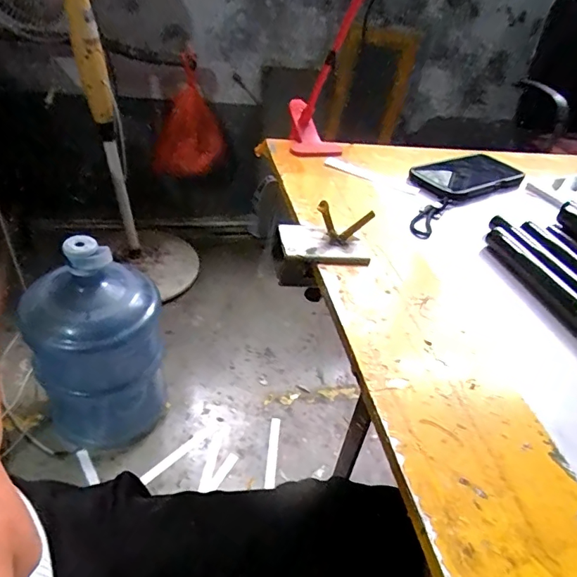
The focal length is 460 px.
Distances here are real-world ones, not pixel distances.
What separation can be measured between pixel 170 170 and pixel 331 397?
2.887 ft

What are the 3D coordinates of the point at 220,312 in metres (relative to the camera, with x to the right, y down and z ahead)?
(-0.202, 0.072, 1.372)

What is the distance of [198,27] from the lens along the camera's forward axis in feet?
4.533

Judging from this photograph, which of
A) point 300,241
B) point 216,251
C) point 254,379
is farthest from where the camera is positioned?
point 216,251

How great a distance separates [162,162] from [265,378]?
2.533ft

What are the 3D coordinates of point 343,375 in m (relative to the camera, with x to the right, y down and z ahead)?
(0.147, 0.235, 1.247)

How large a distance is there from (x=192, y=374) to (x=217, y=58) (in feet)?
3.182

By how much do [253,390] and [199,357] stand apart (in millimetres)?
177

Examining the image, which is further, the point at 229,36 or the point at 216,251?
the point at 216,251

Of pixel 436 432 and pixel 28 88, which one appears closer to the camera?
pixel 436 432

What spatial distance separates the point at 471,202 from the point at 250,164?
1169 millimetres

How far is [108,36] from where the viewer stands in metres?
1.327

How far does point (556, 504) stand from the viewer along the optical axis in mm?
265

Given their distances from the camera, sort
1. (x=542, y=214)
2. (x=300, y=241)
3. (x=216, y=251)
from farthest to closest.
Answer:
(x=216, y=251)
(x=542, y=214)
(x=300, y=241)

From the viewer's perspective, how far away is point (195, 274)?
4.894 ft

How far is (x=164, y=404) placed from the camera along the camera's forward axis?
109.3cm

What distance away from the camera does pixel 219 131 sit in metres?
1.559

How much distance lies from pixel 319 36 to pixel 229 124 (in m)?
0.401

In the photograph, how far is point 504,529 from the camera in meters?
0.251

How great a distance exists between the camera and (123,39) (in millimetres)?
1339

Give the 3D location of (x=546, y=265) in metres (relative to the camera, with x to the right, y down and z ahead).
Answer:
(0.246, -0.022, 0.439)

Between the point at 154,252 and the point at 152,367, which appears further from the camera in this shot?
the point at 154,252

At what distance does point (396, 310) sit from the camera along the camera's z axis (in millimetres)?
385
